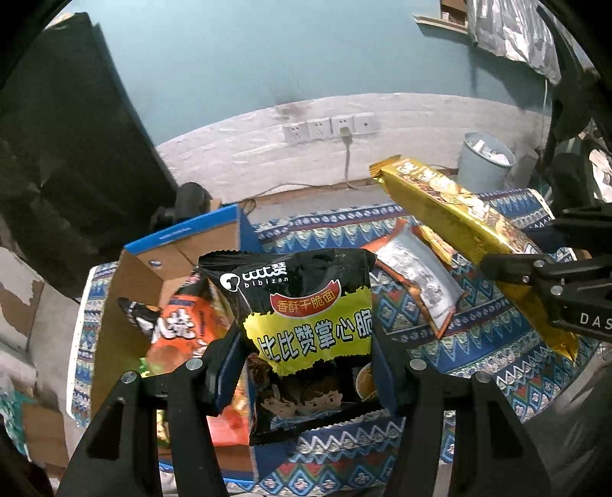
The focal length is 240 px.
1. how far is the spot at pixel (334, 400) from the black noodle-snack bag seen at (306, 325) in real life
about 40 mm
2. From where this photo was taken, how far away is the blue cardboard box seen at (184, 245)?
about 328 mm
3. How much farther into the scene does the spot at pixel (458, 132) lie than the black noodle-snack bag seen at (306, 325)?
about 649 mm
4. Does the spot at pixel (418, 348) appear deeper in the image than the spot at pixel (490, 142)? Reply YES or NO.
NO
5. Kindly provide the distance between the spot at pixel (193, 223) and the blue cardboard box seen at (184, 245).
about 51 mm
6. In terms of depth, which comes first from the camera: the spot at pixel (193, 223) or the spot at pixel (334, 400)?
the spot at pixel (334, 400)
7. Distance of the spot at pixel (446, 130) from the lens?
about 742 mm
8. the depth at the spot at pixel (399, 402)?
about 61 mm
